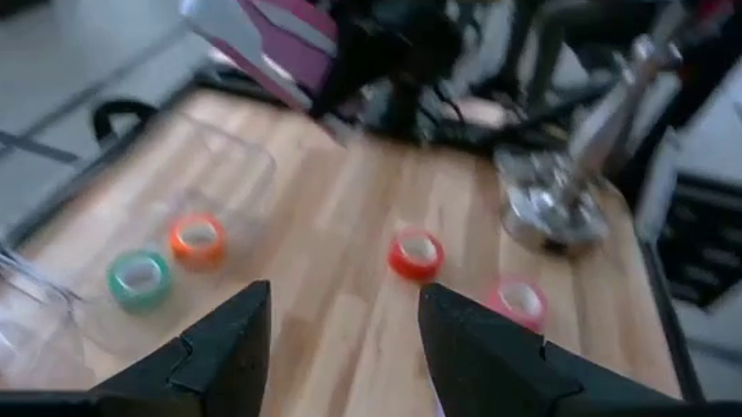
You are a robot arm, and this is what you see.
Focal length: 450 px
Question: Side of the orange tape roll located at (x=415, y=249) with respect to the end effector: left or right?
Answer: right

Question: Measured only along the gripper's pointing direction, how far away from the fingertips is the orange tape roll located at (x=415, y=249)? (Unit: inches) No need to be exact. Number only.
Answer: 16

